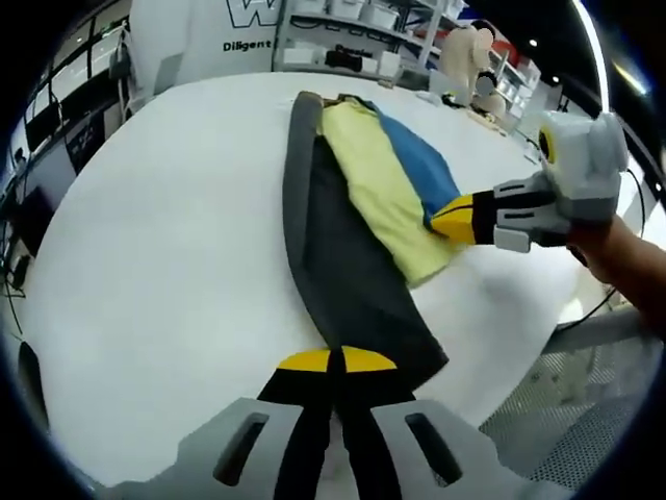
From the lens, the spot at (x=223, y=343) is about 11.2 centimetres away.
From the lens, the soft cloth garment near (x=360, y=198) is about 19.3 centimetres away.
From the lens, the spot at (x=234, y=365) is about 10.6 centimetres away.
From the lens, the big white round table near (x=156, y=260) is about 13.2 centimetres away.
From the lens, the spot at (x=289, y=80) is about 58.7 centimetres away.
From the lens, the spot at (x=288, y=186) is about 19.0 centimetres away.
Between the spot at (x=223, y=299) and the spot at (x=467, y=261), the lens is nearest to the spot at (x=223, y=299).
